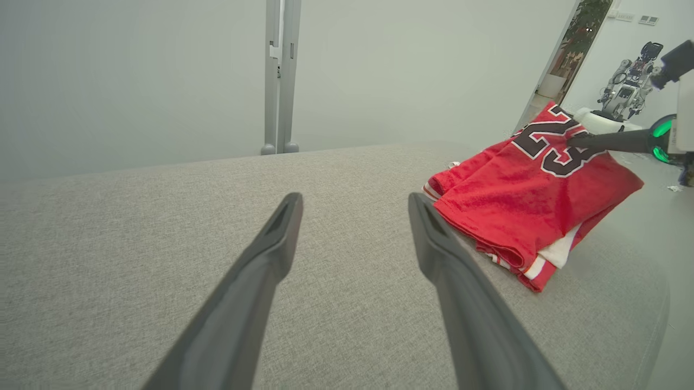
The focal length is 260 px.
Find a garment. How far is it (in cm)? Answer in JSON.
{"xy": [521, 189], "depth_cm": 31.9}
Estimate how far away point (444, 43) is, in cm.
82.5
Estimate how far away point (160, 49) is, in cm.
50.8
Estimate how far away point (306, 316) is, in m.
0.200
